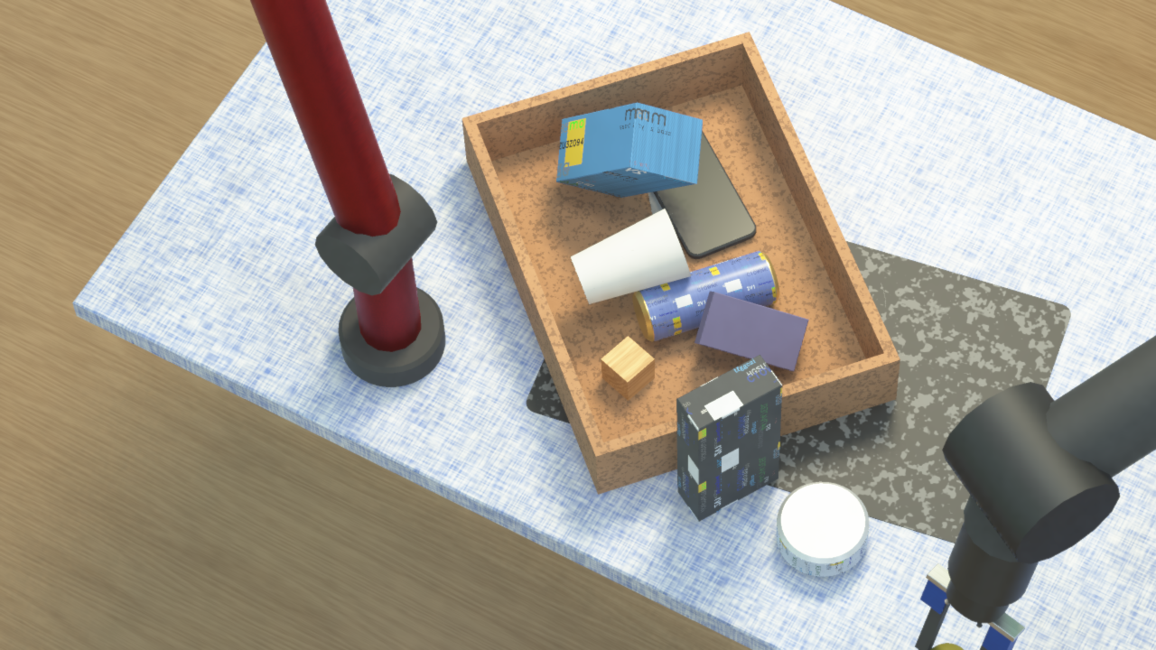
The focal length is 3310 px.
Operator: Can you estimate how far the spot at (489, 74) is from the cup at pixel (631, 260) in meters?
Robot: 0.33
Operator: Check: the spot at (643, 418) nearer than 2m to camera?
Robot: No
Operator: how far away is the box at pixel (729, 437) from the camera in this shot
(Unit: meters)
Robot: 2.98
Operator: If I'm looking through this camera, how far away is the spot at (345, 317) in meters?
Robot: 3.17
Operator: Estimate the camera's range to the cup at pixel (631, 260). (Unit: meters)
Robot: 3.12
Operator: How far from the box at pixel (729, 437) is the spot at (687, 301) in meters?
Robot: 0.21
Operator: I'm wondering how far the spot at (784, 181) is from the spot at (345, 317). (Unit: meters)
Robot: 0.46
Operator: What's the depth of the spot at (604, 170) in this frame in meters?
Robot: 3.16
